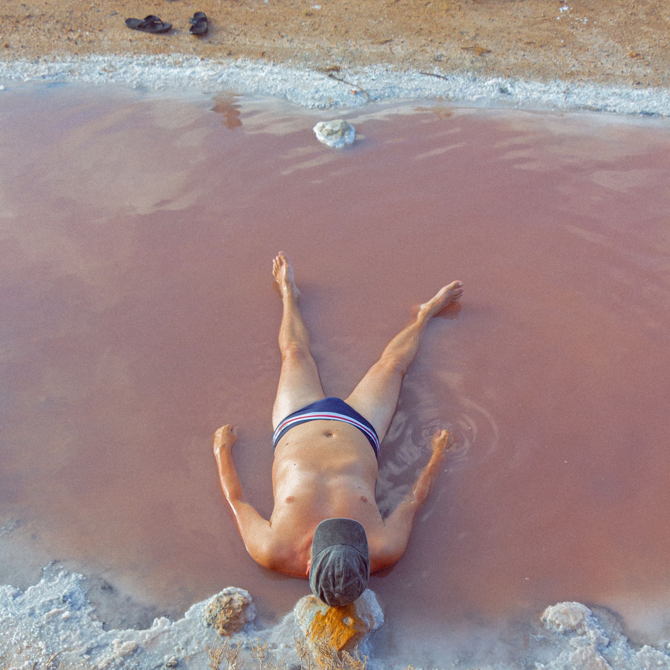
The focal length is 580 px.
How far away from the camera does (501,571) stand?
274 centimetres

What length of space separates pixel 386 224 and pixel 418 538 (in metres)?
2.39

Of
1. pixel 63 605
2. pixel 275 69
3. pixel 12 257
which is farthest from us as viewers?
pixel 275 69

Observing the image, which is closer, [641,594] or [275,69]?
[641,594]

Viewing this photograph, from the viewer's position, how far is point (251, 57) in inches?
228

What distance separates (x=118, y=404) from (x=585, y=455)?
2623mm

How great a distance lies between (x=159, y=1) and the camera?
250 inches

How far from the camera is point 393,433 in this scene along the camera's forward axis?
3213 mm

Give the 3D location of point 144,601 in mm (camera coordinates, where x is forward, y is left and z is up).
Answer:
(2604, 853, -1196)

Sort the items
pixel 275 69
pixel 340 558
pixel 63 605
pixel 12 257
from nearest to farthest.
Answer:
1. pixel 340 558
2. pixel 63 605
3. pixel 12 257
4. pixel 275 69

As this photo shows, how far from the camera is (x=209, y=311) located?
12.5ft

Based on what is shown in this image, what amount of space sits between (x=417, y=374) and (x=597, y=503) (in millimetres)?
1180

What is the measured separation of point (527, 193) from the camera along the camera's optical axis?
15.2ft

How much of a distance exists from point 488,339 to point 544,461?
0.88 meters

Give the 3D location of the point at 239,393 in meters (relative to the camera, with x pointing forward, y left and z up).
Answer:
(3.40, 0.56, -0.34)

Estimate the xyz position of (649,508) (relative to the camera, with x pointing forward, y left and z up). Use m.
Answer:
(2.95, -1.60, -0.89)

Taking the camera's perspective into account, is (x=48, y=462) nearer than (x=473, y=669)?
No

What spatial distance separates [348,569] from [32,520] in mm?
1700

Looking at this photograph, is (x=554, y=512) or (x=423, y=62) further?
(x=423, y=62)

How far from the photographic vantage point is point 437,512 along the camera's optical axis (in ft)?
9.64

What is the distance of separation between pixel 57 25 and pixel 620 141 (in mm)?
5696

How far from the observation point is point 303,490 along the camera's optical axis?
8.24ft

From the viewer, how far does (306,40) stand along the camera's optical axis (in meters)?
5.93
